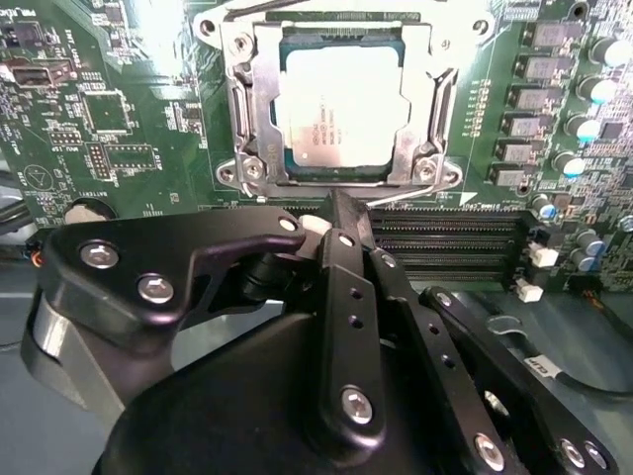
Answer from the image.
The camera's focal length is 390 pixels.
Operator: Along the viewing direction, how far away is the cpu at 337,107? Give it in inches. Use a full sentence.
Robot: The cpu at 337,107 is at a depth of 5.7 in.
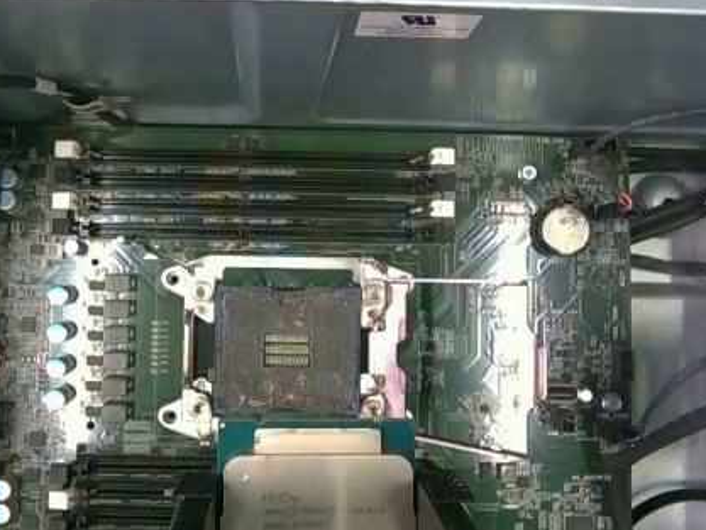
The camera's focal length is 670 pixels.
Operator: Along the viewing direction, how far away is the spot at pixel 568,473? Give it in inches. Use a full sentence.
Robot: The spot at pixel 568,473 is at a depth of 11.4 in.
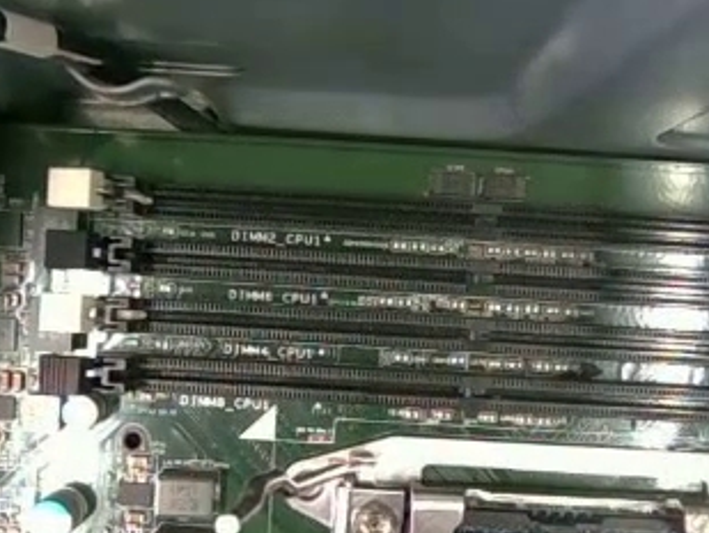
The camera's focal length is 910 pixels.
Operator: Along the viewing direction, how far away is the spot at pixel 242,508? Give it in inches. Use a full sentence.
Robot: The spot at pixel 242,508 is at a depth of 6.5 in.
